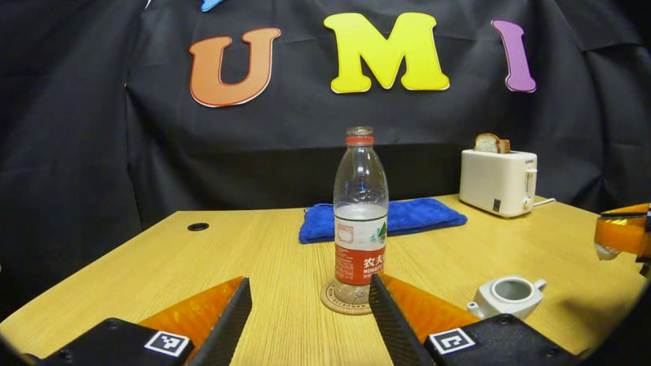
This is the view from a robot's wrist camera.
- What's the distance from my viewpoint to the wooden table at <221, 258> in millimetres? Number only.
= 369
- What is the distance between the camera and the round coaster at <339, 305> in millimetres? Number only.
= 246
- Can you estimate how far the folded blue towel at <418, 216> is from the wooden table at <221, 258> in millimetres? Number only.
= 381
- the camera and the folded blue towel at <418, 216> less than 400 millimetres apart? Reply YES or NO.
= NO.
- I'd like the distance from the camera to the spot at pixel <243, 347>. Use millimetres. Number only.
= 177
- Can you see whether the spot at pixel <331, 115> or the spot at pixel <282, 344> is farther from the camera?
= spot at pixel <331, 115>
- How far does the camera sit from the spot at pixel <249, 94> in millimetres? Number only.
= 625
